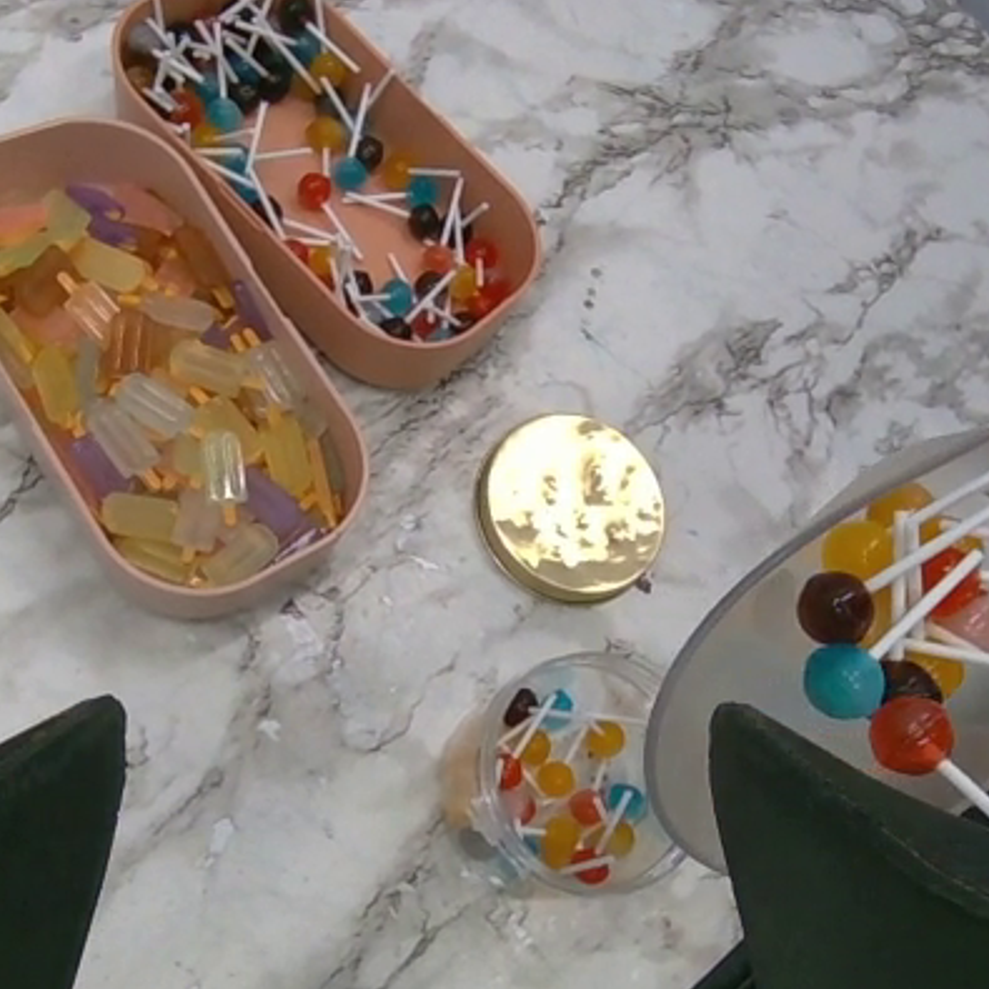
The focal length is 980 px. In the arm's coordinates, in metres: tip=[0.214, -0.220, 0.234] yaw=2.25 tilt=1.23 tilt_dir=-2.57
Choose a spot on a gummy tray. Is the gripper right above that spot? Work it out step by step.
Gummy tray: at (36, 161)
Spot straight below the gripper: (261, 854)
Offset right in the image ≈ -0.103 m
Offset up in the image ≈ 0.245 m
Image right, in the arm's axes = (cos(yaw), sin(yaw)) = (cos(2.25), sin(2.25)) = (-0.628, 0.778)
Image up, in the arm's axes = (-sin(yaw), cos(yaw)) = (-0.778, -0.628)
Move = offset right × image right + offset up × image up = -0.103 × (-0.628, 0.778) + 0.245 × (-0.778, -0.628) = (-0.126, -0.234) m
New position = tip + move = (0.214, -0.220) + (-0.126, -0.234) = (0.088, -0.454) m
Length of the move = √((-0.126)² + (-0.234)²) = 0.266 m
Lined up (within 0.02 m)? 0.266 ≥ 0.02, so no
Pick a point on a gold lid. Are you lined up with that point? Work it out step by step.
Gold lid: at (569, 494)
Spot straight below the gripper: (261, 854)
Offset right in the image ≈ 0.118 m
Offset up in the image ≈ 0.149 m
Image right, in the arm's axes = (cos(yaw), sin(yaw)) = (cos(2.25), sin(2.25)) = (-0.628, 0.778)
Image up, in the arm's axes = (-sin(yaw), cos(yaw)) = (-0.778, -0.628)
Move = offset right × image right + offset up × image up = 0.118 × (-0.628, 0.778) + 0.149 × (-0.778, -0.628) = (-0.190, -0.002) m
New position = tip + move = (0.214, -0.220) + (-0.190, -0.002) = (0.024, -0.222) m
Length of the move = √((-0.190)² + (-0.002)²) = 0.190 m
Lined up (within 0.02 m)? 0.190 ≥ 0.02, so no
